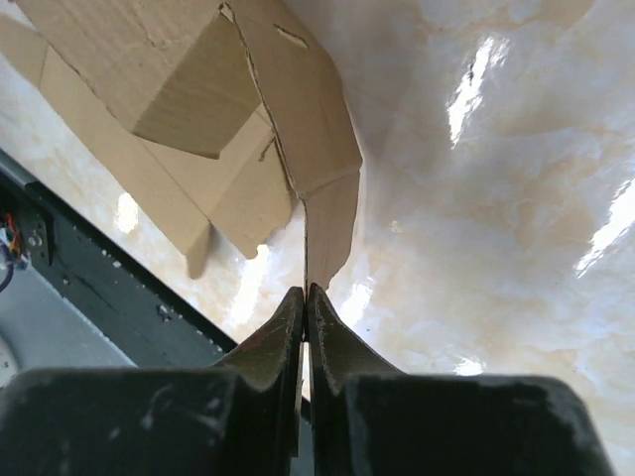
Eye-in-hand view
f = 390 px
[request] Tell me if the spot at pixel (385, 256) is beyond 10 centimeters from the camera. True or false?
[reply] True.
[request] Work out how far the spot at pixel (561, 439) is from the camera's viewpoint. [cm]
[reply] Looks like 3.0 centimeters.
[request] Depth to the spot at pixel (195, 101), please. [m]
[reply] Depth: 0.131 meters.
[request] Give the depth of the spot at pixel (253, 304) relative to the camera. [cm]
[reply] That's 28.5 centimeters.
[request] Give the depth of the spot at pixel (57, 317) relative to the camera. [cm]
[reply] The depth is 48.7 centimeters.
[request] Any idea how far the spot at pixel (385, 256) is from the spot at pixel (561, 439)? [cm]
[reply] I get 18.2 centimeters.
